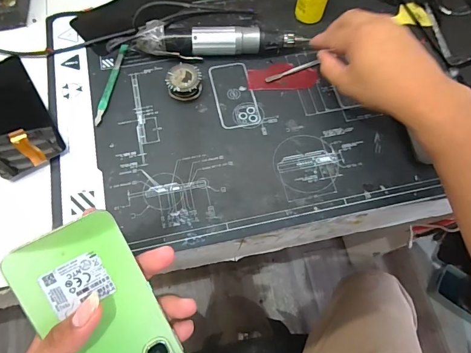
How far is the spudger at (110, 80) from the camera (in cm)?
42.1
